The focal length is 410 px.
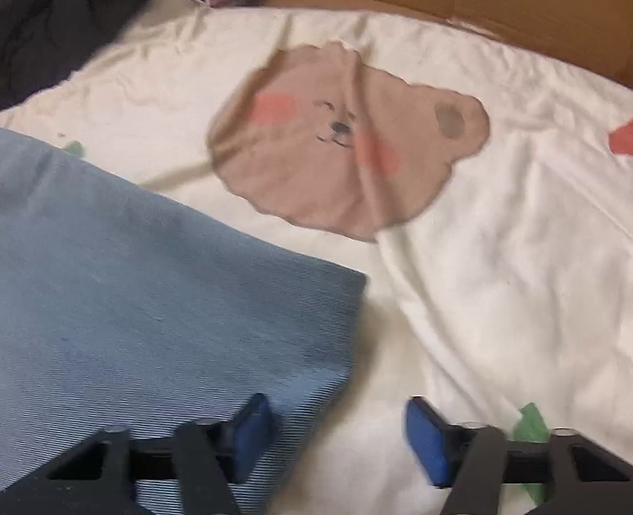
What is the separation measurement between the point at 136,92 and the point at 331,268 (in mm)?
289

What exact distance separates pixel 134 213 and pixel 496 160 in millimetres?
225

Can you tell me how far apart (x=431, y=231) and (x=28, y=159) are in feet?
0.982

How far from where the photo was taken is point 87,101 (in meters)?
0.353

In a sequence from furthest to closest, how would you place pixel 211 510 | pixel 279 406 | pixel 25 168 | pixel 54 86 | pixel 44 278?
pixel 54 86 → pixel 25 168 → pixel 44 278 → pixel 279 406 → pixel 211 510

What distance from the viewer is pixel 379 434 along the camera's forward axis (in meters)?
0.157

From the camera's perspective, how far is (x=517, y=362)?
6.70 inches

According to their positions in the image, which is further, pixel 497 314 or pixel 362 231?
pixel 362 231

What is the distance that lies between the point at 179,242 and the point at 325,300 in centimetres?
8.5

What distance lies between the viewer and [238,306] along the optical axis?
0.642 feet

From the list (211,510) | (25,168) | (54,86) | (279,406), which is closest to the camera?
(211,510)

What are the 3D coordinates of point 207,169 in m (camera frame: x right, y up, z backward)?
(-0.073, 0.060, -0.272)

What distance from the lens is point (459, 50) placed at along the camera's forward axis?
334 millimetres

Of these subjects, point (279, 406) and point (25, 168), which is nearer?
point (279, 406)

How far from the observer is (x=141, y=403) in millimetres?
172

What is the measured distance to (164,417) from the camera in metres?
0.167

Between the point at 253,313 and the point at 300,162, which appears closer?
the point at 253,313

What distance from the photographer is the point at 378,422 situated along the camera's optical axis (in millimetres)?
161

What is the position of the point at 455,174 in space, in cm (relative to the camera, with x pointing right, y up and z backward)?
(8.4, 5.2, -24.4)

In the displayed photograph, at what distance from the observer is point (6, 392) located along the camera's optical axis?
0.596 ft

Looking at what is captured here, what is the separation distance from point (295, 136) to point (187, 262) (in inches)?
4.78

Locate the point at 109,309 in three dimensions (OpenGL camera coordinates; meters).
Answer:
(-0.112, -0.025, -0.205)

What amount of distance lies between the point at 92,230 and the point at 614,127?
38.8 centimetres
